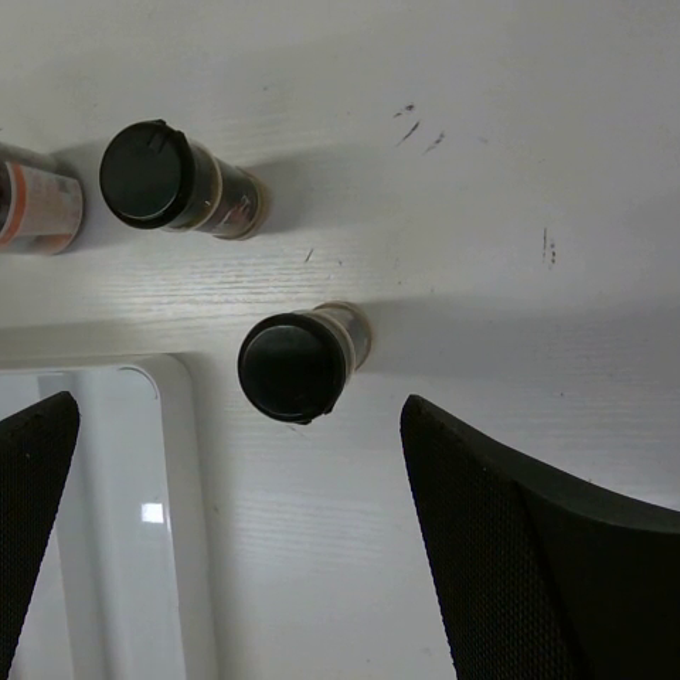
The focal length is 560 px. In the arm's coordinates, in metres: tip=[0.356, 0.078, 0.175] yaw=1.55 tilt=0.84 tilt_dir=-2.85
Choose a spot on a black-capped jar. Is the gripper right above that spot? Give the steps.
Black-capped jar: at (298, 360)
Going straight down, the gripper lands at: (294, 377)
Error right in the picture ≈ 0.002 m
Error up in the picture ≈ 0.006 m
Picture right, in the arm's axes = (cos(yaw), sin(yaw)) = (cos(1.55), sin(1.55)) = (0.021, 1.000)
Picture up, in the arm's axes = (-sin(yaw), cos(yaw)) = (-1.000, 0.021)
Move = error right × picture right + error up × picture up = 0.002 × (0.021, 1.000) + 0.006 × (-1.000, 0.021) = (-0.006, 0.002) m
Goal = tip + move = (0.356, 0.078) + (-0.006, 0.002) = (0.350, 0.080) m
Distance to move = √((-0.006)² + 0.002²) = 0.006 m
Lined up (within 0.02 m)? 0.006 < 0.02, so yes
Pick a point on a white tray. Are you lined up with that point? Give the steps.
White tray: at (119, 608)
Going straight down, the gripper lands at: (294, 377)
Error right in the picture ≈ -0.143 m
Error up in the picture ≈ -0.174 m
Picture right, in the arm's axes = (cos(yaw), sin(yaw)) = (cos(1.55), sin(1.55)) = (0.021, 1.000)
Picture up, in the arm's axes = (-sin(yaw), cos(yaw)) = (-1.000, 0.021)
Move = error right × picture right + error up × picture up = -0.143 × (0.021, 1.000) + (-0.174) × (-1.000, 0.021) = (0.171, -0.147) m
Goal = tip + move = (0.356, 0.078) + (0.171, -0.147) = (0.527, -0.069) m
Distance to move = √(0.171² + (-0.147)²) = 0.225 m
Lined up (within 0.02 m)? 0.225 ≥ 0.02, so no
